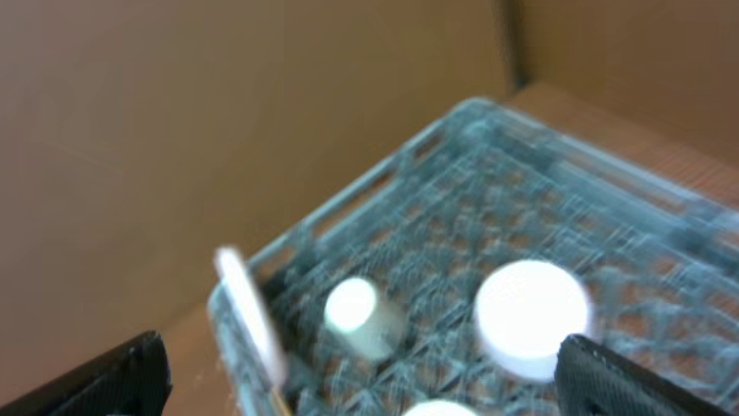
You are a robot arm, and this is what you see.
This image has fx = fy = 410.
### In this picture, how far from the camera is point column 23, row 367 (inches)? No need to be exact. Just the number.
25

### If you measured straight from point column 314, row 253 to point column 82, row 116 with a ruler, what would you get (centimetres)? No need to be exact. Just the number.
34

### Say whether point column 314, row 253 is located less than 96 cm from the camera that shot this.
Yep

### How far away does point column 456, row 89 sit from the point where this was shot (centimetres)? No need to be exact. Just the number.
70

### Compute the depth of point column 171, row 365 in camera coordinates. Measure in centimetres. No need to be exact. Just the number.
64

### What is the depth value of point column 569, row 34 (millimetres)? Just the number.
607

